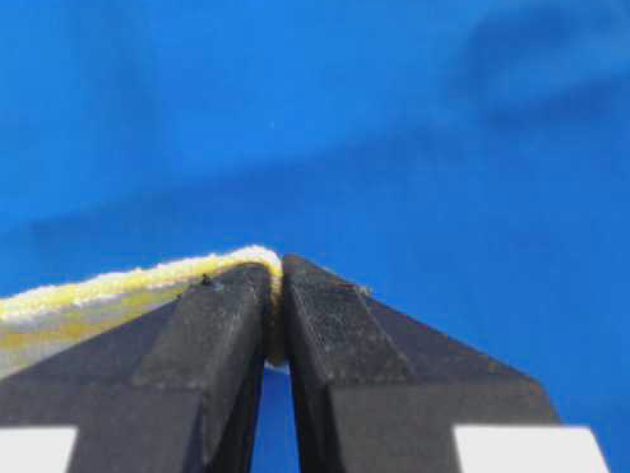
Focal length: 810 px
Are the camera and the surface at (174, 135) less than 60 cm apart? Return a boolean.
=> True
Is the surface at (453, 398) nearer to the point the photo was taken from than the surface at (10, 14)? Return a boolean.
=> True
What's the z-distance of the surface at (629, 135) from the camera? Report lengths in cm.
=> 27.9
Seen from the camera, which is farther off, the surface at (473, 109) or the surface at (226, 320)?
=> surface at (473, 109)
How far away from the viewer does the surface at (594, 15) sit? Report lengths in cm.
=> 29.5
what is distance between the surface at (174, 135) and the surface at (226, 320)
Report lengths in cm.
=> 18.2
